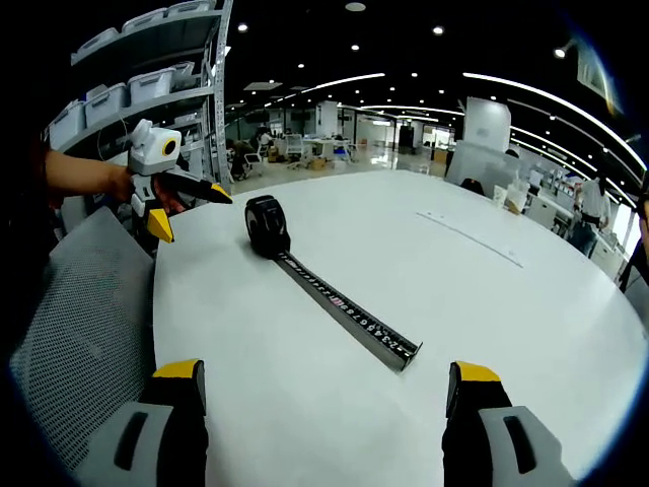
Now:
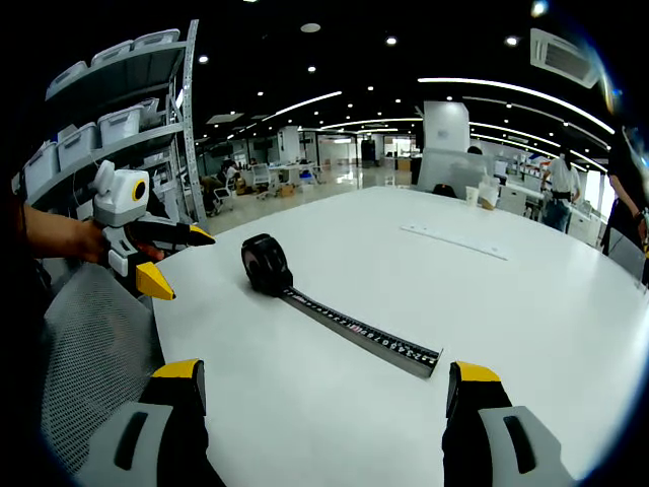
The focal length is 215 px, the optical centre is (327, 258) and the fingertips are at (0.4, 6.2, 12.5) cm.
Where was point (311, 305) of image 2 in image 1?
[301, 271]
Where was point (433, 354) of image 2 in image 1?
[410, 346]
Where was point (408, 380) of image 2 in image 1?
[378, 369]
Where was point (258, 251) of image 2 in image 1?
[258, 210]
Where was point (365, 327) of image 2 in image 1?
[347, 302]
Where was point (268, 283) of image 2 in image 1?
[264, 244]
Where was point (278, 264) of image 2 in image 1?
[275, 225]
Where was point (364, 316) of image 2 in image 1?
[352, 292]
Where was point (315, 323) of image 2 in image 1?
[301, 290]
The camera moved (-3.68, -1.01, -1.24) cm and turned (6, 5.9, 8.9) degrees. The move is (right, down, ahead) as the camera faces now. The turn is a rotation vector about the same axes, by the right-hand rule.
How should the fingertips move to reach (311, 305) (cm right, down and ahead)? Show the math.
In image 1: (301, 271)
Lens distortion: small
With the camera's turn undone = (301, 271) rotated by (-6, -5.9, -8.9) degrees = (282, 300)
Disparity in x = 282 - 311 = -29 px
Pixels from centre = 282 - 327 = -45 px
Depth = (focal length × move right - pixels from centre × move ahead) / disparity = (215 × (-3.68) - (-45) × (-1.24)) / (-29) = (-791.2 - 55.8) / (-29) = -847 / (-29) = 29.2 cm
Right of the camera = (x - centre x) × depth / focal length = (311 - 327) × 29.2 / 215 = -2.2 cm
Down from the camera = (y - centre y) × depth / focal length = (305 - 258) × 29.2 / 215 = 6.4 cm
From the fingertips = (right, down, depth) - fingertips = (-2.2, 6.4, 29.2) - (0.4, 6.2, 12.5) = (-2.6, 0.2, 16.7) cm
Between the fingers? no
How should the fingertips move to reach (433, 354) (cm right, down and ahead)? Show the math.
In image 1: (410, 346)
Lens distortion: too large to triangulate
Depth ≈ 18.8 cm
Right of the camera ≈ 10.9 cm
Down from the camera ≈ 9.9 cm
From the fingertips = (right, down, depth) - fingertips = (10.9, 9.9, 18.8) - (0.4, 6.2, 12.5) = (10.5, 3.7, 6.3) cm
Between the fingers? no
